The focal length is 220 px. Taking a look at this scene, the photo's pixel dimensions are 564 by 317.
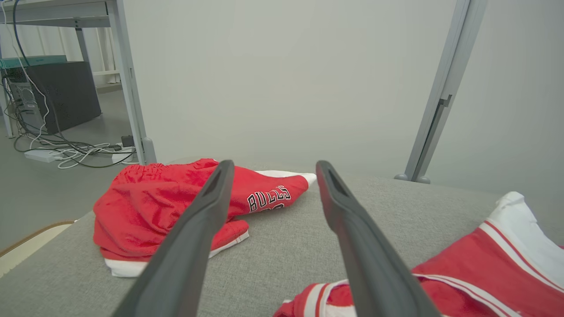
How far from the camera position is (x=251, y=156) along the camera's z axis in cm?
79.2

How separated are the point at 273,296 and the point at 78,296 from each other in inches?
7.26

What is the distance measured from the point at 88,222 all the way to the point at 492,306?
1.445ft

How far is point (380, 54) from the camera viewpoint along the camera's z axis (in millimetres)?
577

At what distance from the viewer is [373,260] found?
0.061 meters

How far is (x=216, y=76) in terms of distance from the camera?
2.305 ft

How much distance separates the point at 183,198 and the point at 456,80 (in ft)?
2.331

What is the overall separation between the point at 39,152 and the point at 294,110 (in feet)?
4.961

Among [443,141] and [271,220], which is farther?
[443,141]

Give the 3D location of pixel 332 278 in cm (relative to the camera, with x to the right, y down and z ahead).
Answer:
(5.3, 12.7, 21.8)

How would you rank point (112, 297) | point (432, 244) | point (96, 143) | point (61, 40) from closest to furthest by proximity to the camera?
point (112, 297), point (432, 244), point (96, 143), point (61, 40)

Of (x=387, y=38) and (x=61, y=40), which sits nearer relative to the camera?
(x=387, y=38)

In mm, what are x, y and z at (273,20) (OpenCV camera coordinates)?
(-20, -376, 601)

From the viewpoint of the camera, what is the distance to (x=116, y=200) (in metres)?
0.243

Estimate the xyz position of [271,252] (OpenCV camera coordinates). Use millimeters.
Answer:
(-11, 111, 246)

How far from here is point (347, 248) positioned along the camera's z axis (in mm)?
71

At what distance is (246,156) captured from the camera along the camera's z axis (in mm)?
798

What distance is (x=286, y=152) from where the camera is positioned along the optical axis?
0.760 metres

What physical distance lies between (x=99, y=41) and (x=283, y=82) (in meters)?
3.137

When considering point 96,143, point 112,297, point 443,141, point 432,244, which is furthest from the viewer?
point 96,143

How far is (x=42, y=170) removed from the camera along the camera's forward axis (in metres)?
1.048

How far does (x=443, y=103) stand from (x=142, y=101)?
100.5cm

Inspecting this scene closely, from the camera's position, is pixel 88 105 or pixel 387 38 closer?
pixel 387 38
